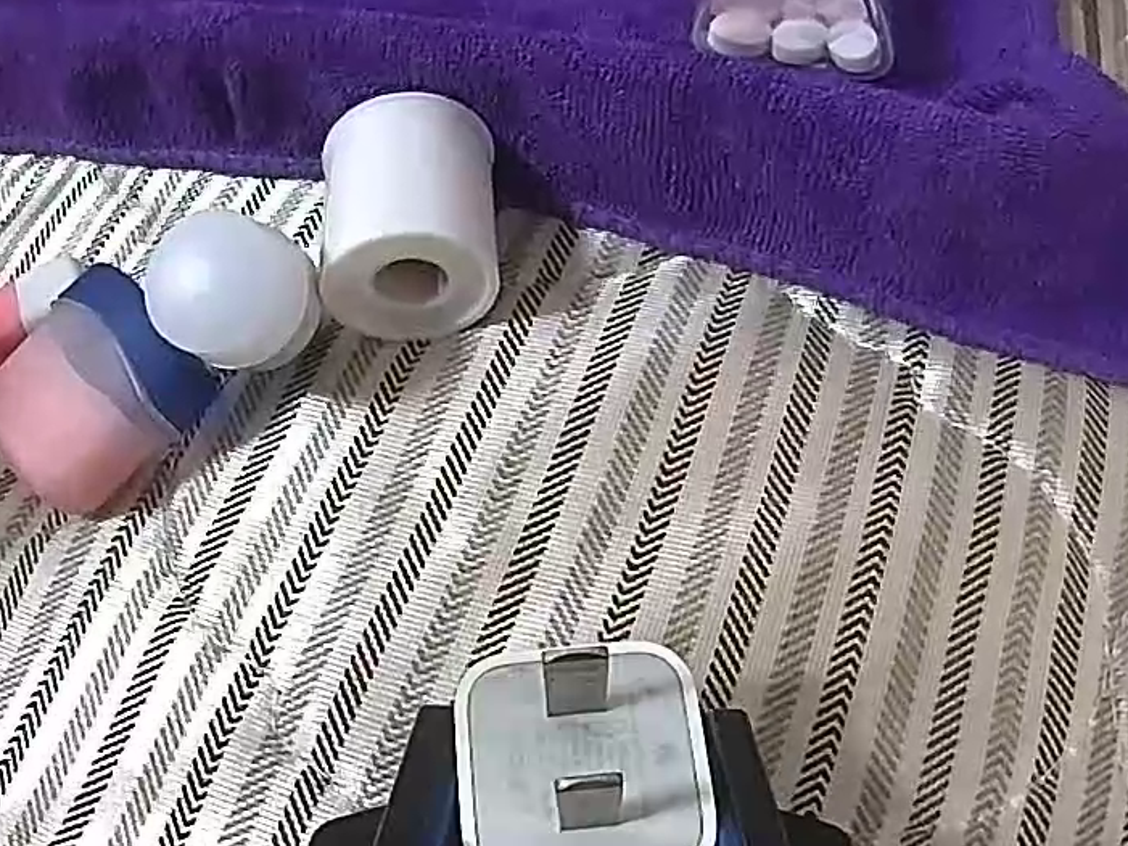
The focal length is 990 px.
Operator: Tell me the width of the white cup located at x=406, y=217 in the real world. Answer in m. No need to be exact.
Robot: 0.03 m
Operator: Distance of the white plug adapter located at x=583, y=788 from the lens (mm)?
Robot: 98 mm
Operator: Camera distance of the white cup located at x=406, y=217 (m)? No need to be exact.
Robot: 0.14 m
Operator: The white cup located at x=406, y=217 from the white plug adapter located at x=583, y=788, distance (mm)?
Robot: 88 mm
